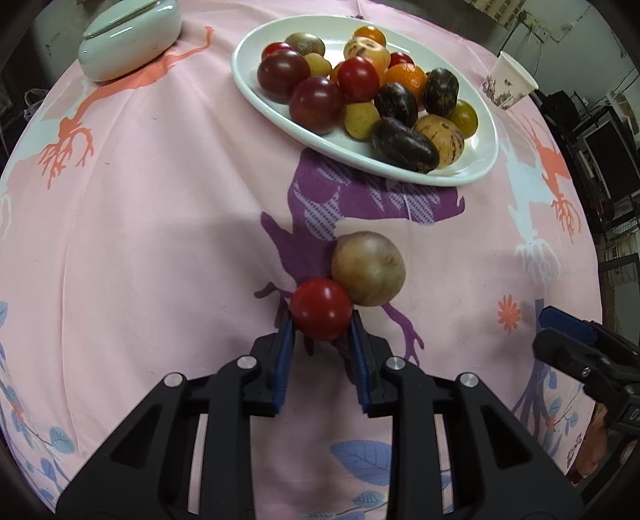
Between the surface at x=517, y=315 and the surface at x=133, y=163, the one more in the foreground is the surface at x=133, y=163.
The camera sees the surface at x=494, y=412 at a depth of 48 mm.
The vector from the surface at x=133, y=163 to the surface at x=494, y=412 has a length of 234 mm.
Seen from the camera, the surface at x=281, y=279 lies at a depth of 131 mm.
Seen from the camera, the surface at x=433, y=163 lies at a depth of 128 mm.
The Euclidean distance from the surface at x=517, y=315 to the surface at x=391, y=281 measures 154 mm.
